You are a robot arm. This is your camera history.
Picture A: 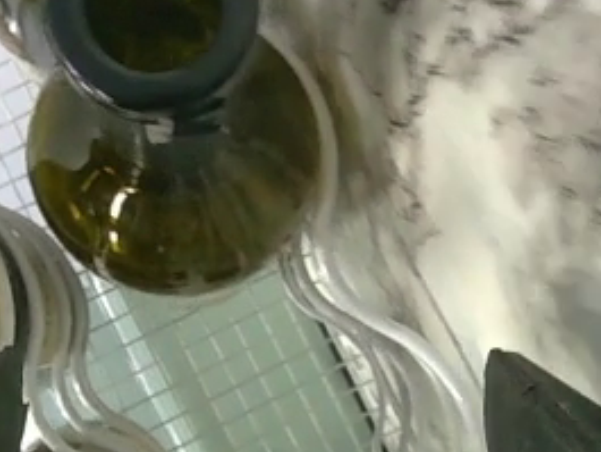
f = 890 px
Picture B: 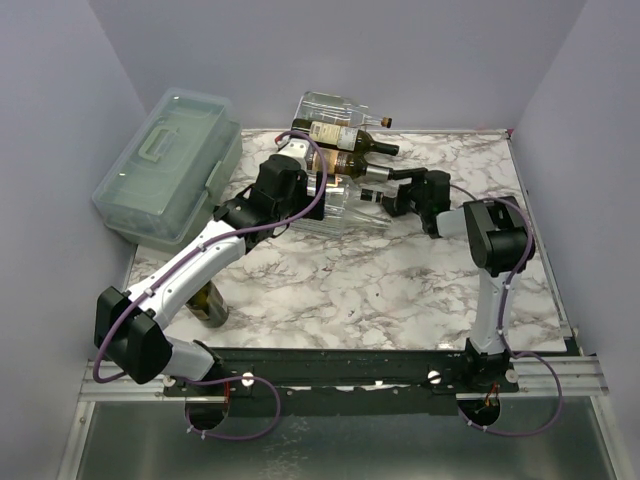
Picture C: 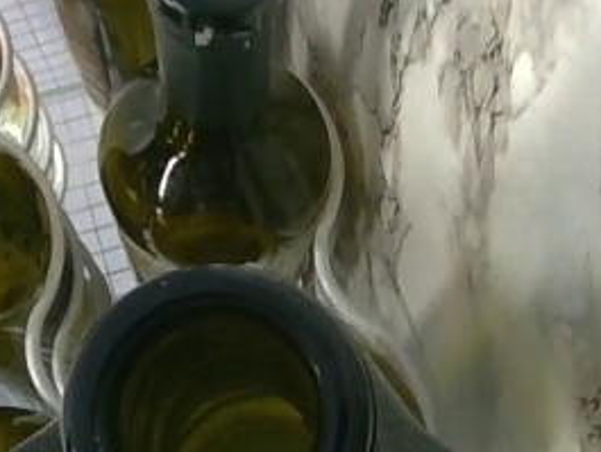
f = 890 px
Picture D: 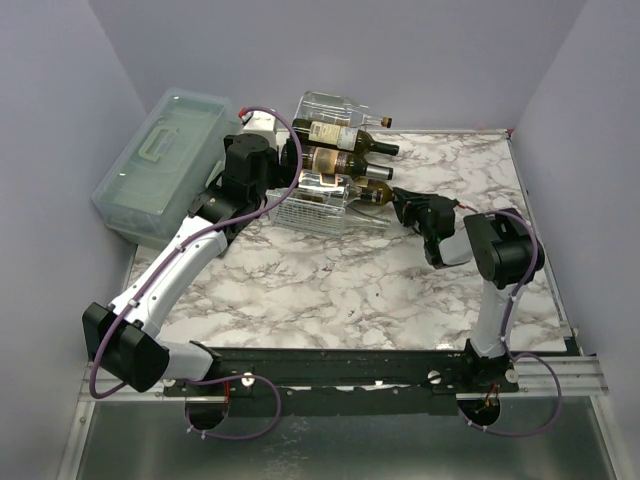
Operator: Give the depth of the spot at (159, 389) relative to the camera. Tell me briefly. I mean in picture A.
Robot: Approximately 561 mm.
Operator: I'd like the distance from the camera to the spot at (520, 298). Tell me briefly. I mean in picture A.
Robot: Estimated at 168 mm.
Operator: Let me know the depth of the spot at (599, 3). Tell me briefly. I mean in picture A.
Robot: Estimated at 95 mm.
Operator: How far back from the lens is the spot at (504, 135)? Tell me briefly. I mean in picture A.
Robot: Somewhere near 138 mm.
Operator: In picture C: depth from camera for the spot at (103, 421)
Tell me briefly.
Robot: The camera is 96 mm from the spot at (103, 421).
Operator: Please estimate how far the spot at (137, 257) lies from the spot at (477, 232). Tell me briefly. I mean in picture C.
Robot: Approximately 135 mm.
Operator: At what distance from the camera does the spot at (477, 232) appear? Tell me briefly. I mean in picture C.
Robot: The depth is 199 mm.
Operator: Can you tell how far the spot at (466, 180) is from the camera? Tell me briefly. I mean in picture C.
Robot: That's 198 mm.
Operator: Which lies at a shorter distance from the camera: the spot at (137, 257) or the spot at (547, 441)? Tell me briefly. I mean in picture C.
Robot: Going with the spot at (547, 441).
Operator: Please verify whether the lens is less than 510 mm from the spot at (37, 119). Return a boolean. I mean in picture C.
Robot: true
